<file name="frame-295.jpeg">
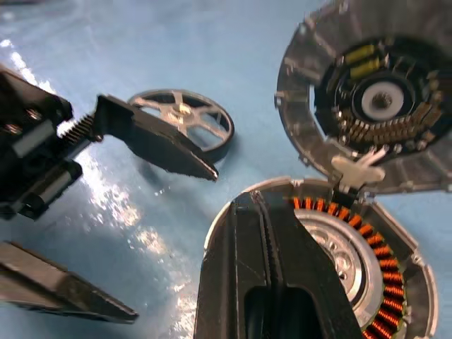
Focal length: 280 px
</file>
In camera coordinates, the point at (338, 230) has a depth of 5.4 in.
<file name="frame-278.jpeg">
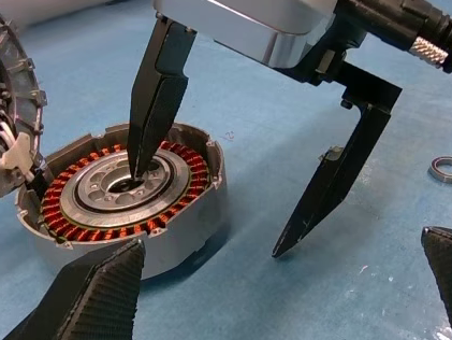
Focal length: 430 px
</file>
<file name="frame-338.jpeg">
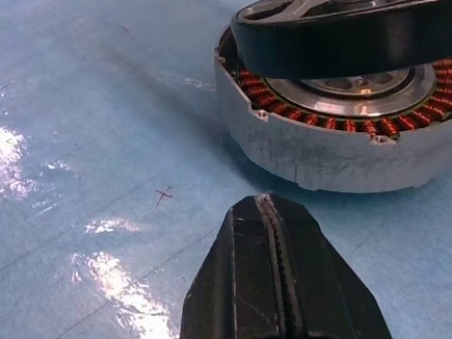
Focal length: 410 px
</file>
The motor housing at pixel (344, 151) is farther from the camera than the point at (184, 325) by 2.3 in.
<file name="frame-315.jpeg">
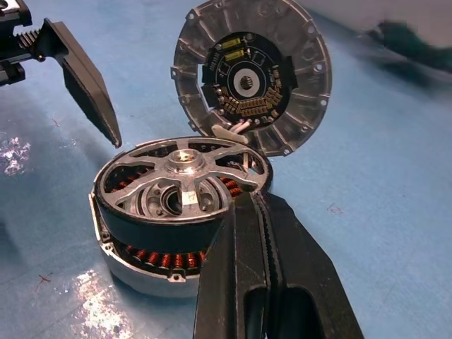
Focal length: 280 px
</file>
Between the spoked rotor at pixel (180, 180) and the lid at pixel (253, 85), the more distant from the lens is the lid.
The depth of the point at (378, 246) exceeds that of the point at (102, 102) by 1.8 in.
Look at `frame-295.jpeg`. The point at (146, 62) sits 13.7 in from the camera.
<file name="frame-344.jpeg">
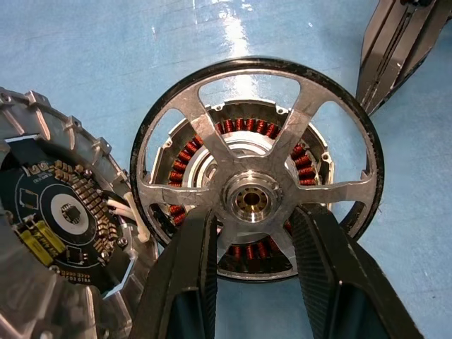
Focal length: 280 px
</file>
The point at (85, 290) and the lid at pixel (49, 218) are 1.0 in apart.
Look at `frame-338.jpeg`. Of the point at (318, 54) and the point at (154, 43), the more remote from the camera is the point at (154, 43).
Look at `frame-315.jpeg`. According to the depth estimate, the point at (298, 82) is 5.8 in from the camera.
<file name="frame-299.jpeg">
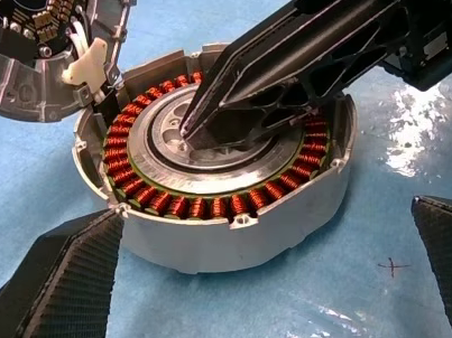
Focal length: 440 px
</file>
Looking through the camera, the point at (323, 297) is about 5.4 in away.
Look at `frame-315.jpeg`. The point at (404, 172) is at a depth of 10.7 in.
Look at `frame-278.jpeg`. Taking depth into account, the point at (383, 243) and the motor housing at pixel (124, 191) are 5.3 in apart.
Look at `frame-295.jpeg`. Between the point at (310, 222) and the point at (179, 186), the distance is 3.9 in.
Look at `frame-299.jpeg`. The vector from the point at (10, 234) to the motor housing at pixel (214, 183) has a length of 3.3 in.
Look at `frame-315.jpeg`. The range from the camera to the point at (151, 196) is 5.1 in.
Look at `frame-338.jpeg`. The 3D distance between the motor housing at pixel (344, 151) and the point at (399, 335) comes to 2.1 in.
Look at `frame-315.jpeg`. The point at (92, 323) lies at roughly 5.4 in from the camera.
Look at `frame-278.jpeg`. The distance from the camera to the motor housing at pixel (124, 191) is 8.1 in.
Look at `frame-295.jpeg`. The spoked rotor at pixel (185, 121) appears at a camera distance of 8.3 in.
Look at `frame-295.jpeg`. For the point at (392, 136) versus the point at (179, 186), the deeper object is the point at (179, 186).
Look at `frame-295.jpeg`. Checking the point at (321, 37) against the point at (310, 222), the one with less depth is the point at (321, 37).
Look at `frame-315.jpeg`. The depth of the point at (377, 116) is 13.4 in.
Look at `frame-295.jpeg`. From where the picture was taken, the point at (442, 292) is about 5.5 in away.
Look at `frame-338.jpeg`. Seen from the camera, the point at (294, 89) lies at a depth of 5.6 in.
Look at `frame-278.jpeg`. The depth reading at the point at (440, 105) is 12.3 in.
